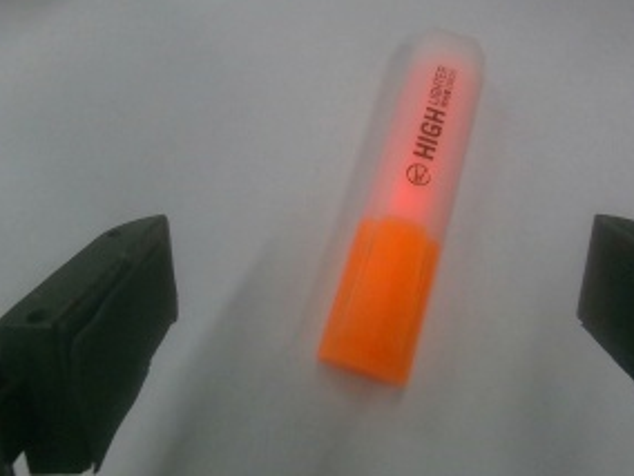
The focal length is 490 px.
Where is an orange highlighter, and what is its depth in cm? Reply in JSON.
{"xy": [371, 329], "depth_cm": 12.3}
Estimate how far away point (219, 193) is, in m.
0.145
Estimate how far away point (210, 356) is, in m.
0.126
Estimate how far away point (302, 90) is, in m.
0.165
